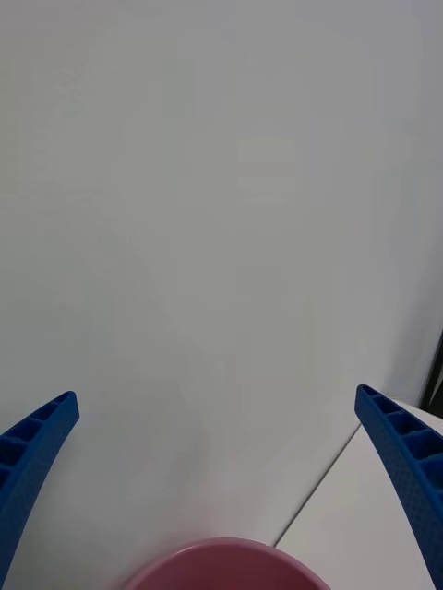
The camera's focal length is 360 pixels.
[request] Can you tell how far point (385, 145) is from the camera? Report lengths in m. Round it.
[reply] 0.35 m
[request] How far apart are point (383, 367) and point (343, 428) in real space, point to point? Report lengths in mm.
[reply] 144 mm
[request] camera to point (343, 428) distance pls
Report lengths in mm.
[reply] 543 mm
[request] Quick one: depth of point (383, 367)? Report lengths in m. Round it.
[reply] 0.62 m
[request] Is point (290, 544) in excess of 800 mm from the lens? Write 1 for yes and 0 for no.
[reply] 0
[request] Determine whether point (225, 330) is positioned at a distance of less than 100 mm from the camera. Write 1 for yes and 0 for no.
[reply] 0
